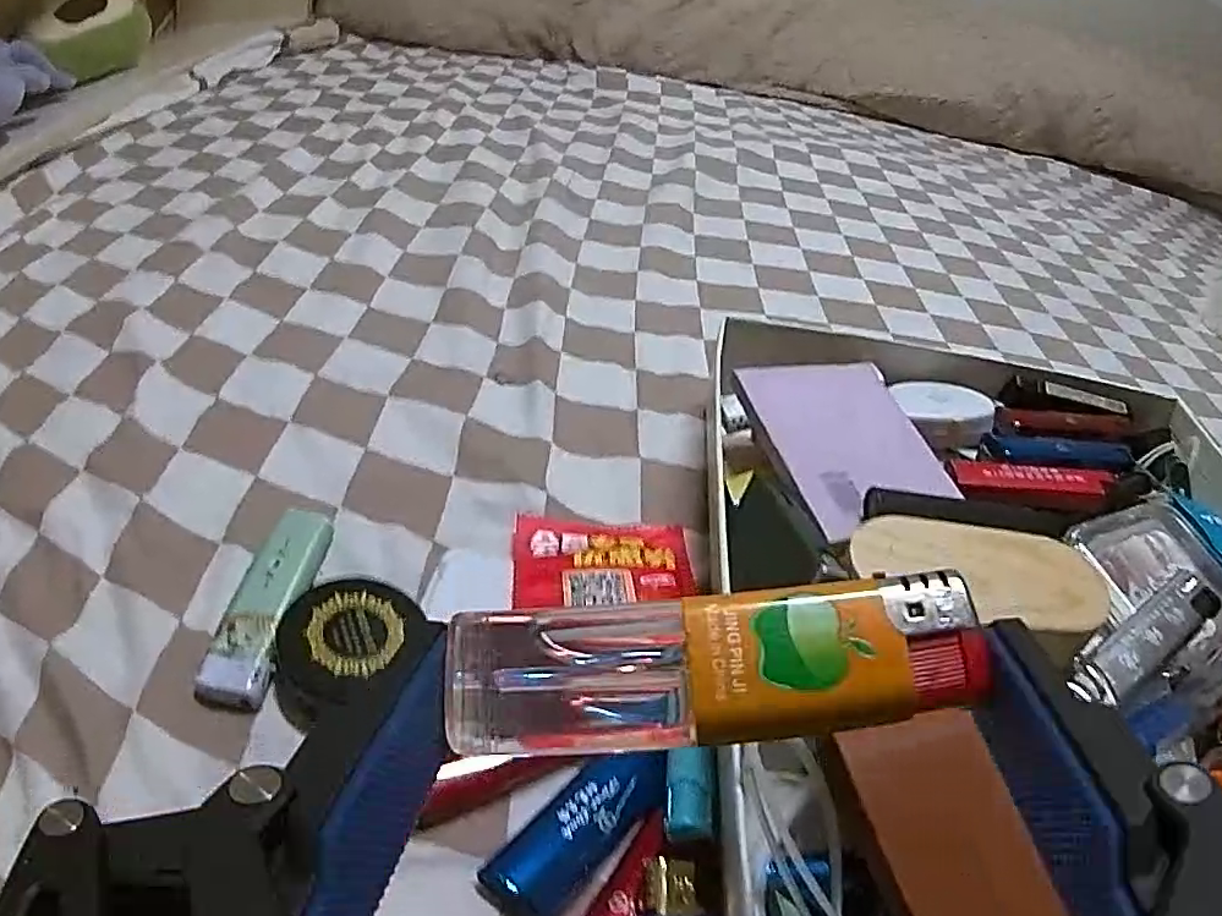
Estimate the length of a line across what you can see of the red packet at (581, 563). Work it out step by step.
Physical size ≈ 6.6 cm
Edge pixels: (510, 563), (692, 563)
Apparent size = 692 - 510 = 182 px
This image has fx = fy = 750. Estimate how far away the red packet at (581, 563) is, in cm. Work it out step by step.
Distance from the camera = focal length × physical size / apparent size = 750 × 6.6 / 182 = 27.2 cm
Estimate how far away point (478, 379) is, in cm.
34.8
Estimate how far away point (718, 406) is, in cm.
28.5
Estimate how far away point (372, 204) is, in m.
0.47
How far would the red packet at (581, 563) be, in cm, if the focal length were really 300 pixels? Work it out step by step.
Distance from the camera = focal length × physical size / apparent size = 300 × 6.6 / 182 = 10.9 cm
